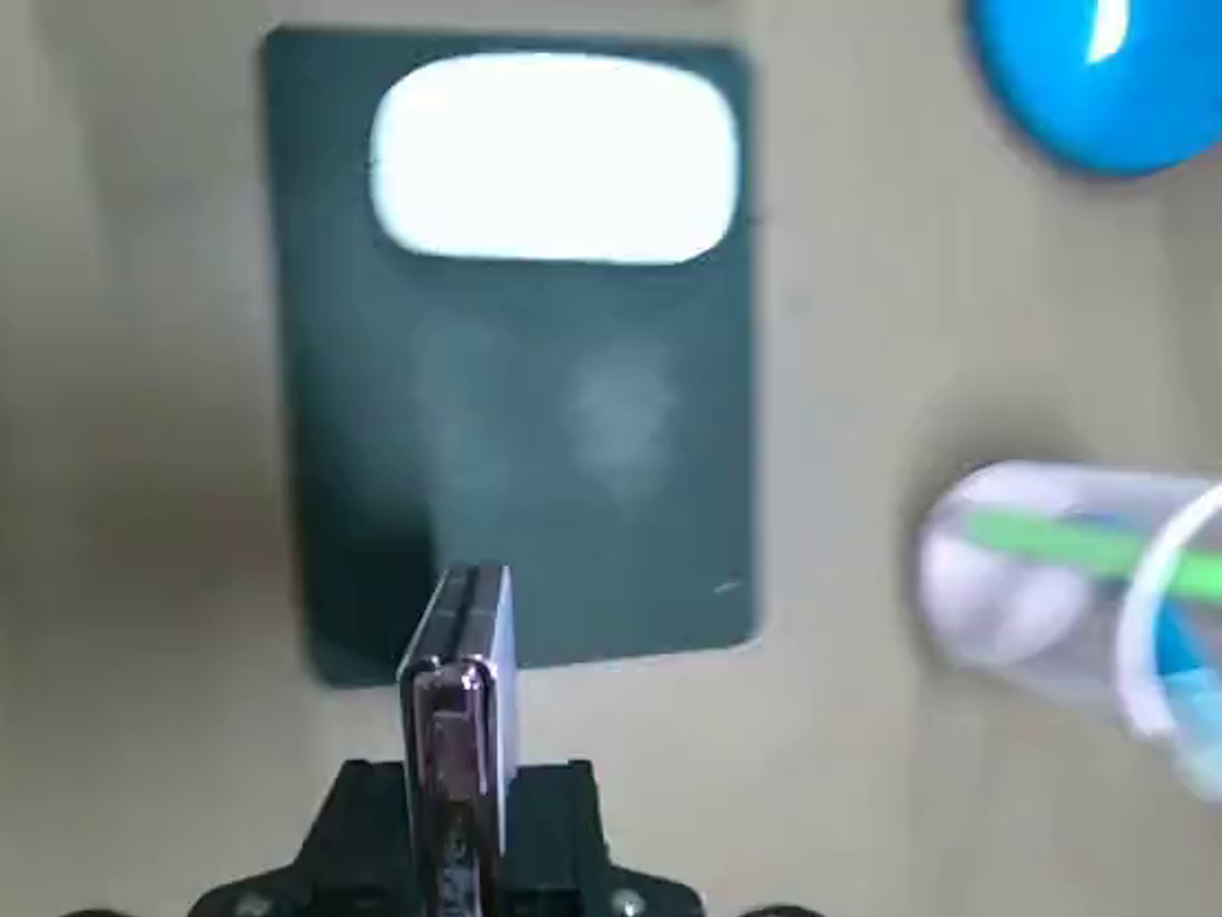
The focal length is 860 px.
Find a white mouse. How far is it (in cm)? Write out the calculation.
Location: (553, 162)
Opposite edges: (550, 259), (558, 54)
Apparent span = √((558 − 550)² + (259 − 54)²) = 205 px
True span ≈ 5.9 cm
Distance = focal length × true span / apparent span = 860 × 5.9 / 205 = 24.8 cm
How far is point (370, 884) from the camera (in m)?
0.11
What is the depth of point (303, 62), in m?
0.26
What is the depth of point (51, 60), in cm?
24.6
